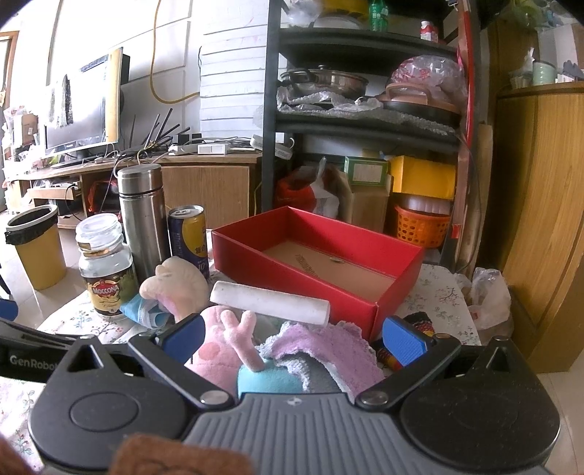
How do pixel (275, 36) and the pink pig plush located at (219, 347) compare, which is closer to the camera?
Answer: the pink pig plush located at (219, 347)
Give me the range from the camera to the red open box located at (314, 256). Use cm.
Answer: 48.5 cm
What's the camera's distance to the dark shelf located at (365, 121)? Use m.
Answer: 0.614 m
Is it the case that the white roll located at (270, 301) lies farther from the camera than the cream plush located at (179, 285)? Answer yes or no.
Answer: no
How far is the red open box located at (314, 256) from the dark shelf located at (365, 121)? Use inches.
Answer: 15.4 in
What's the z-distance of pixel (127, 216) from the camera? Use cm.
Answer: 30.1 cm
